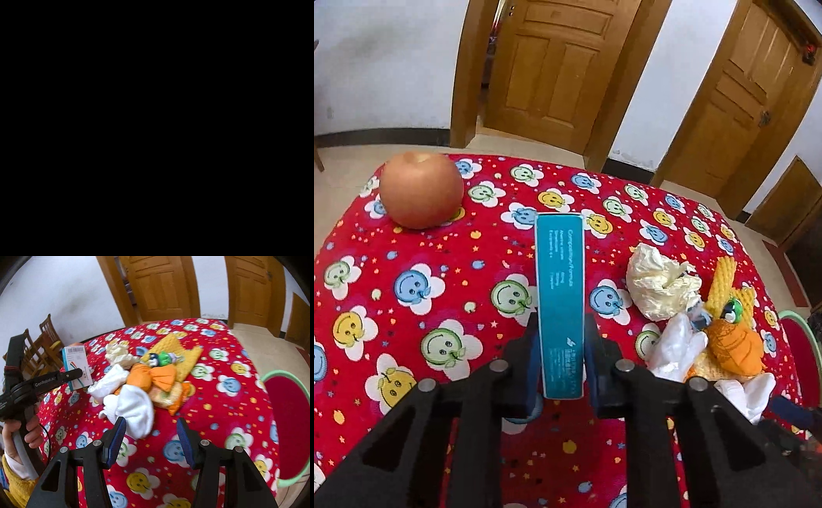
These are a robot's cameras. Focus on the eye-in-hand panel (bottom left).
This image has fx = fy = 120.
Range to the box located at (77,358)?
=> Its depth is about 20.2 cm.
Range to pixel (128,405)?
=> Its depth is about 11.7 cm.
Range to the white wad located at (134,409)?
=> Its depth is about 12.1 cm.
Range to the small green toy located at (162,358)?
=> Its depth is about 17.2 cm.
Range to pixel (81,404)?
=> Its depth is about 20.2 cm.
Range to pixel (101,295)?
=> Its depth is about 104.8 cm.
